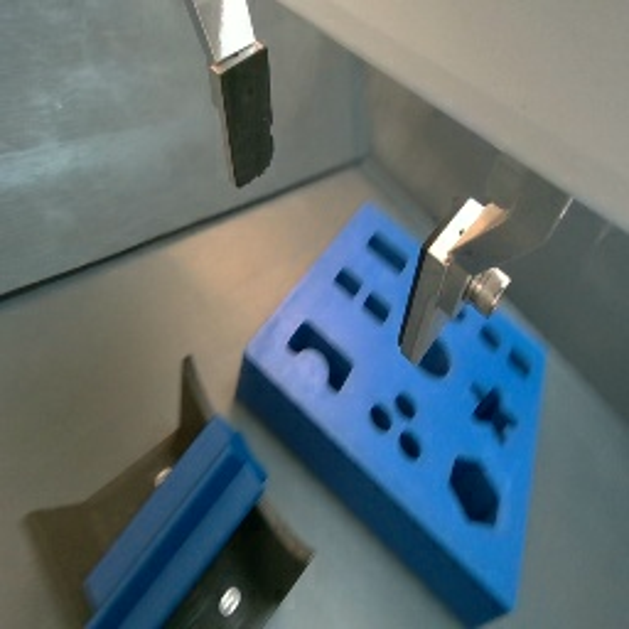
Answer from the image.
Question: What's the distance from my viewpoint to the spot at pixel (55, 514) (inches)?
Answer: 8.8 inches

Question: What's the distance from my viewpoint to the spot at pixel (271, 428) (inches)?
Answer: 12.5 inches

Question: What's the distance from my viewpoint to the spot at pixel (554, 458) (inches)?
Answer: 15.7 inches

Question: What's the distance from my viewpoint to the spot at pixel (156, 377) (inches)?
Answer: 12.4 inches

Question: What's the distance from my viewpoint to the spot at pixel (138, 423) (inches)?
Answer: 11.4 inches

